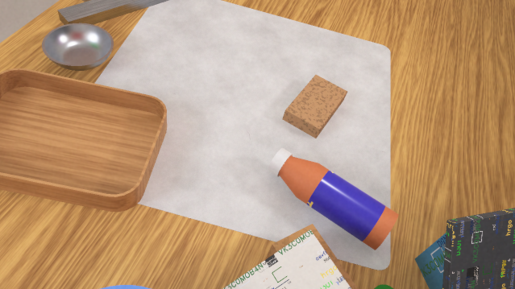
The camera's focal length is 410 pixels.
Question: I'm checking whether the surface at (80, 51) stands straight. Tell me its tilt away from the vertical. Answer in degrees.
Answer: 90

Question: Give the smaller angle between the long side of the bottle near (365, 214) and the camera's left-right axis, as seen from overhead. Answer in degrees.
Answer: 35

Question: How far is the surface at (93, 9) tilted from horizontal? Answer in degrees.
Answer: 1

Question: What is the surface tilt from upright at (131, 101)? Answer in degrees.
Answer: 0

